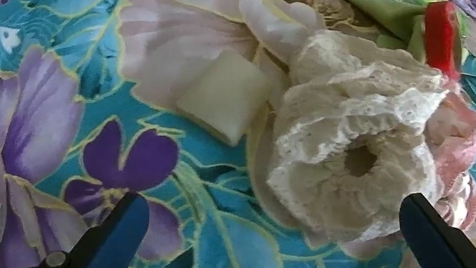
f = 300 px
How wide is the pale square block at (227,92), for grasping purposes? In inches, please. 1.4 inches
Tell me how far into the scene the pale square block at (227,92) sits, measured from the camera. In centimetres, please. 15.0 centimetres
